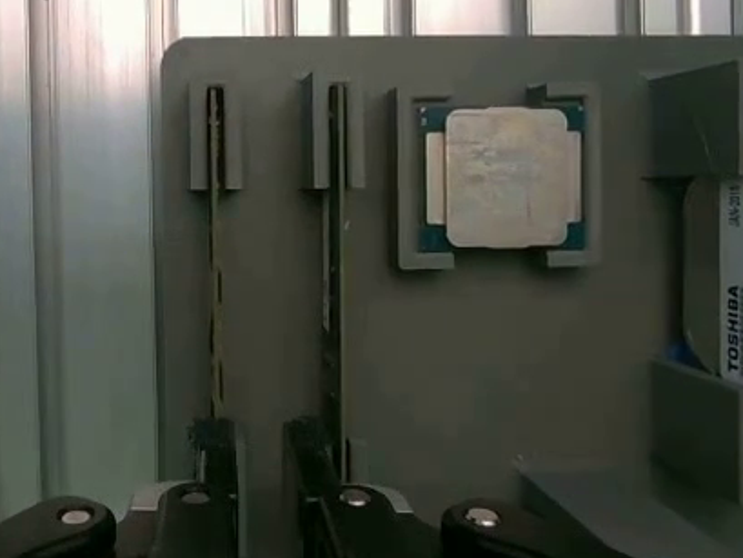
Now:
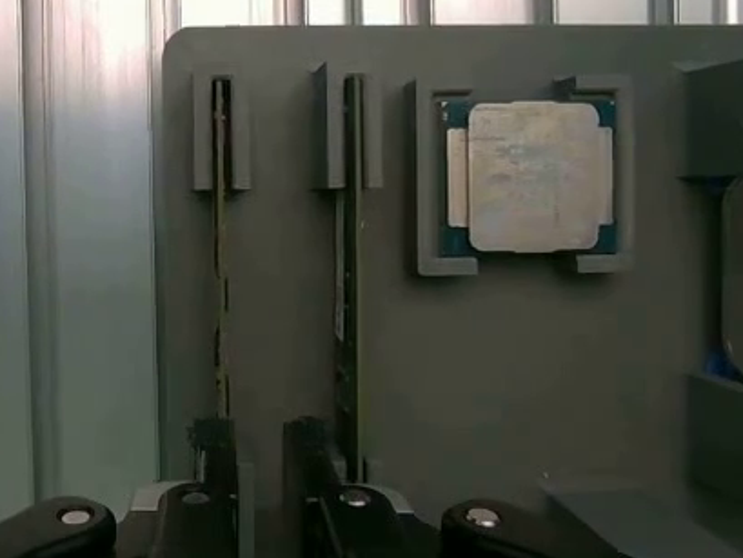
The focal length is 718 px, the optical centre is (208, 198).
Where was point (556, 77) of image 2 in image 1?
[529, 84]
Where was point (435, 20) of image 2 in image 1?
[416, 30]
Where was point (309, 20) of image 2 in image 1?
[298, 30]
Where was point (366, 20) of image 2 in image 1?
[351, 30]
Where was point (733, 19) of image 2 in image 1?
[695, 27]
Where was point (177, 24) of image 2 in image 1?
[174, 34]
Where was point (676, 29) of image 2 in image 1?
[640, 40]
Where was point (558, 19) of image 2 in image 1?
[532, 28]
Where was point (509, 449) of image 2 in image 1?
[485, 433]
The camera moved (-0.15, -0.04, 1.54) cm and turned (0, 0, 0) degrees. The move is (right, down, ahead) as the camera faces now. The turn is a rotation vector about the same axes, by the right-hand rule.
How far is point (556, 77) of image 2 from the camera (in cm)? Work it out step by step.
In image 1: (529, 84)
Lens distortion: small
Without the rotation = (529, 84) rotated by (0, 0, 0) degrees = (529, 84)
Disparity in x = 529 − 556 = -27 px
Pixels from centre = 529 − 208 = 321 px
Depth = (focal length × move right − pixels from centre × move ahead) / disparity = (718 × (-0.15) − 321 × 1.54) / (-27) = (-107.7 − 494.34) / (-27) = -602.04 / (-27) = 22.3 cm
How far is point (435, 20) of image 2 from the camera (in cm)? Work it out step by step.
In image 1: (416, 30)
Lens distortion: small
Without the rotation = (416, 30) rotated by (0, 0, 0) degrees = (416, 30)
Disparity in x = 416 − 435 = -19 px
Pixels from centre = 416 − 208 = 208 px
Depth = (focal length × move right − pixels from centre × move ahead) / disparity = (718 × (-0.15) − 208 × 1.54) / (-19) = (-107.7 − 320.32) / (-19) = -428.02 / (-19) = 22.5 cm
